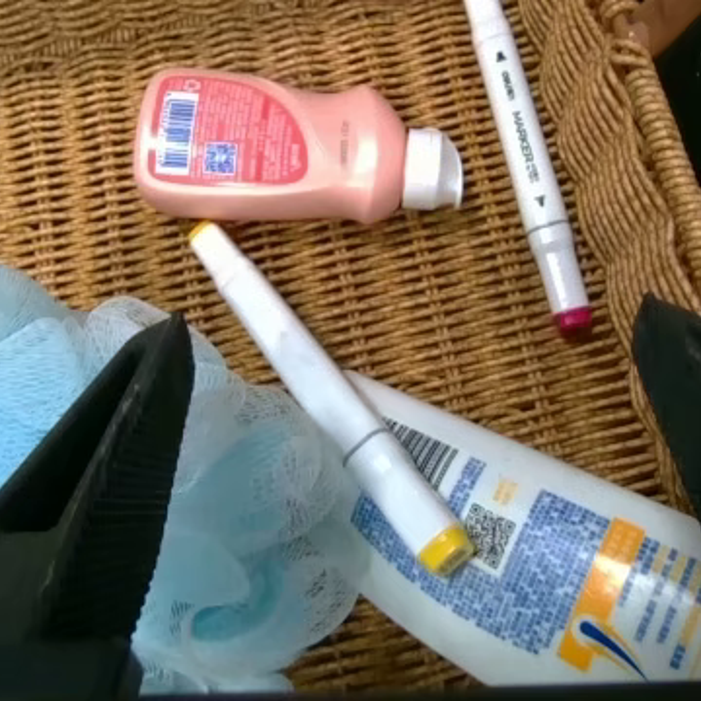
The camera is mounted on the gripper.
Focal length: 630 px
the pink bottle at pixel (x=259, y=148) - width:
4.4 centimeters
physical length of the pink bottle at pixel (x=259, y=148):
11.3 centimeters
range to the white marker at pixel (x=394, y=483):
16.7 centimeters
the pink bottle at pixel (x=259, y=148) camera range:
21.7 centimeters
